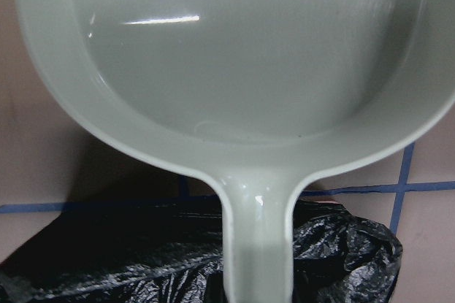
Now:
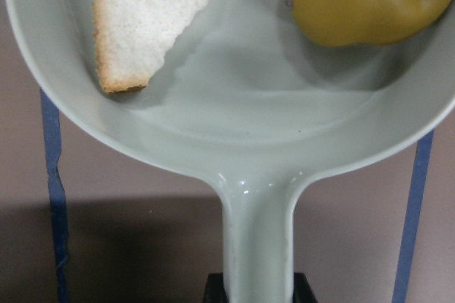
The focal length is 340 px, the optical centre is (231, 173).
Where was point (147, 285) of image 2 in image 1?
hidden
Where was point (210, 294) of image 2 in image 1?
on the gripper
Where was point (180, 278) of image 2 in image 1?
hidden
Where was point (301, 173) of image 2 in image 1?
moved
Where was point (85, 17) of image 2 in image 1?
out of view
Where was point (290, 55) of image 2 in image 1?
out of view
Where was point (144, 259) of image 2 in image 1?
hidden
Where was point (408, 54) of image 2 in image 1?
out of view
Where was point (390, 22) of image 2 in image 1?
out of view
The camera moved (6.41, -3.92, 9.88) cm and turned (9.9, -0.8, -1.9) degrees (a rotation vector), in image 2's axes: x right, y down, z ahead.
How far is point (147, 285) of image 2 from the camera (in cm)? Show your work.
In image 1: hidden, so can't triangulate
Estimated depth ~ 23.7 cm
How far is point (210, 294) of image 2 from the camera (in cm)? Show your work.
In image 1: it moves with the camera, so can't triangulate
Estimated depth ~ 13.7 cm
